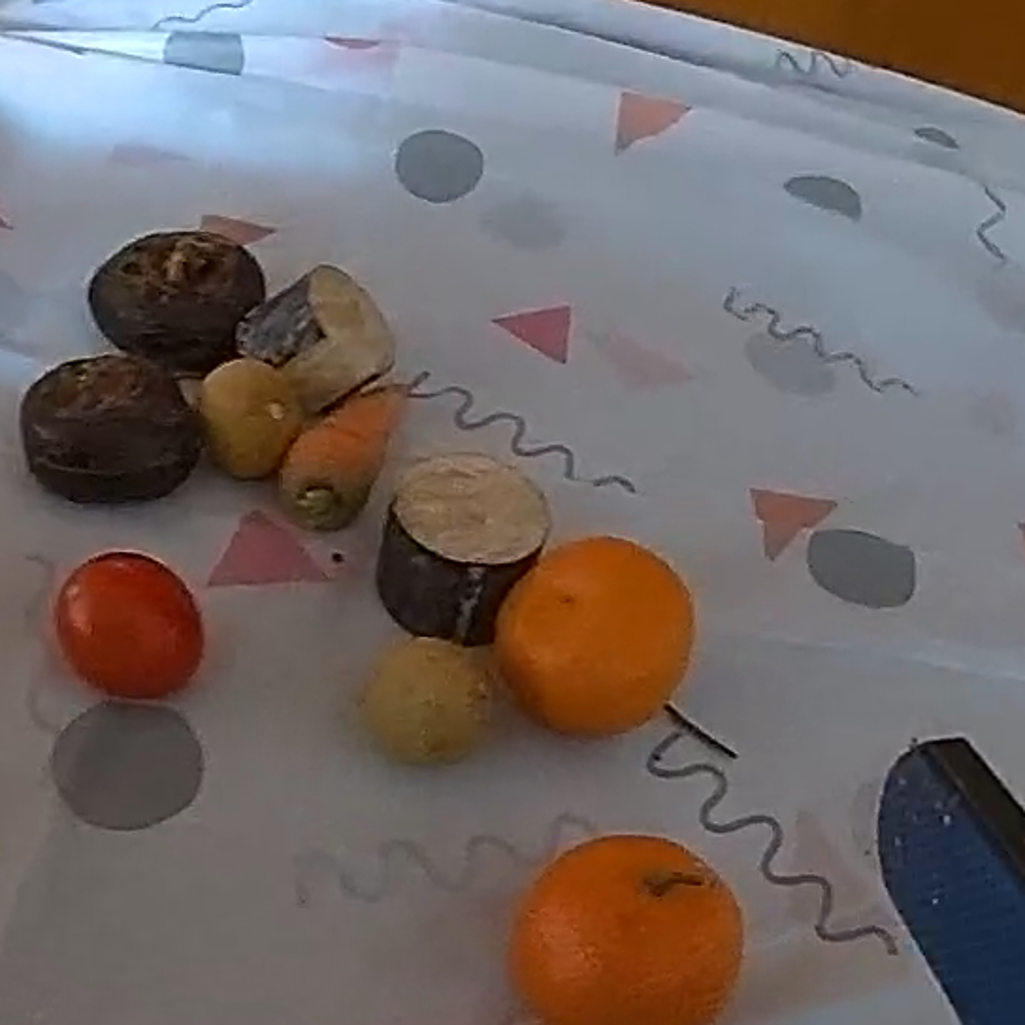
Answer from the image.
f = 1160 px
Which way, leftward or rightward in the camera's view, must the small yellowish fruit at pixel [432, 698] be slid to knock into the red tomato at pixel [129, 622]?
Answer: Leftward.
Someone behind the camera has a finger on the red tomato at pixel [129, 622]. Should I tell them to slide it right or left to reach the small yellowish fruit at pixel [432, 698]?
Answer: Right.
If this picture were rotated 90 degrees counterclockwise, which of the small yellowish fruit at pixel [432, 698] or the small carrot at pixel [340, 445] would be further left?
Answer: The small carrot.
